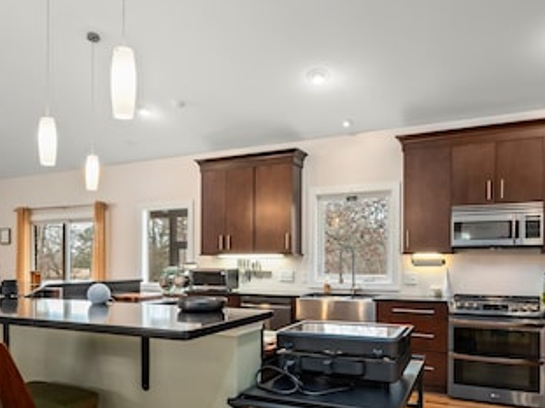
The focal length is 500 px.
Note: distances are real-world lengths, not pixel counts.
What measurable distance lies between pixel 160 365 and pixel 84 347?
0.40 metres

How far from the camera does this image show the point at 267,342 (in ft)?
6.76

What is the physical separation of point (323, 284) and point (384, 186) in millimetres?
1219

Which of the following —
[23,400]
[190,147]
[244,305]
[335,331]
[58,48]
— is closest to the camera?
[23,400]

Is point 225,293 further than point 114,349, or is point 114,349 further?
point 225,293

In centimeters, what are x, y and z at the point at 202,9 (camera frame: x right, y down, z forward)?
(-54, -142, 377)

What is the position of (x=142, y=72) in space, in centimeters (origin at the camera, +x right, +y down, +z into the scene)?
(-120, -118, 456)

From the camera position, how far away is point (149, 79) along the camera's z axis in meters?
4.69

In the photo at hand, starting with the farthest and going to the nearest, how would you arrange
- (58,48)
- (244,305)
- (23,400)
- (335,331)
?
(244,305) > (58,48) > (335,331) > (23,400)

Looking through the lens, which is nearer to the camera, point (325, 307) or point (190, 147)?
point (325, 307)

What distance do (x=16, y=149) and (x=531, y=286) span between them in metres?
6.35

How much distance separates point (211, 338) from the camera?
1.69 meters

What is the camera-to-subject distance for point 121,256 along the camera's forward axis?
6766 millimetres

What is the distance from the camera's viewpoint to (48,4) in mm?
3855

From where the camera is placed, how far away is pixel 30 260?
7515mm

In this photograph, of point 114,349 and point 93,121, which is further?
point 93,121

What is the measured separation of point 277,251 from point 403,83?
6.78 feet

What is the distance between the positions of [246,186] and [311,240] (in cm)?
95

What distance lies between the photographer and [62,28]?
4.13m

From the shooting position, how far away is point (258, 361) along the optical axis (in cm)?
181

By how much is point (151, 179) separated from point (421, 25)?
400 cm

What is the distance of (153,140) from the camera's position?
19.9 ft

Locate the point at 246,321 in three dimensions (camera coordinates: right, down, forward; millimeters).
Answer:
(-100, 418, 1728)
